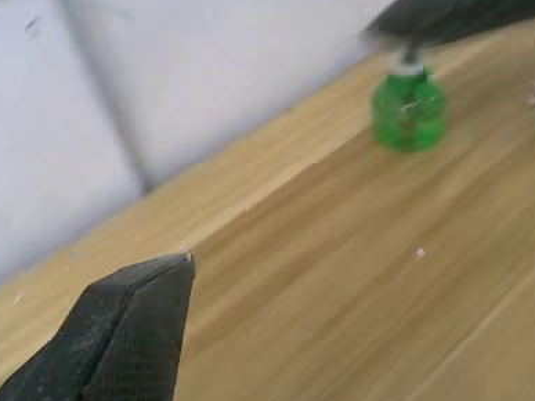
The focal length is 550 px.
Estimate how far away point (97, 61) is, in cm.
28.1
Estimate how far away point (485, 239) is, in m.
0.28
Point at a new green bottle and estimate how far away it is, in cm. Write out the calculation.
Pixel: (409, 98)
Endpoints: (372, 103), (445, 103)
Span in the image = 445 - 372 = 73 px
Physical span ~ 4.3 cm
Depth = focal length * physical span / span in the image = 550 * 4.3 / 73 = 32.4 cm
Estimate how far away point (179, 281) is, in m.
0.09
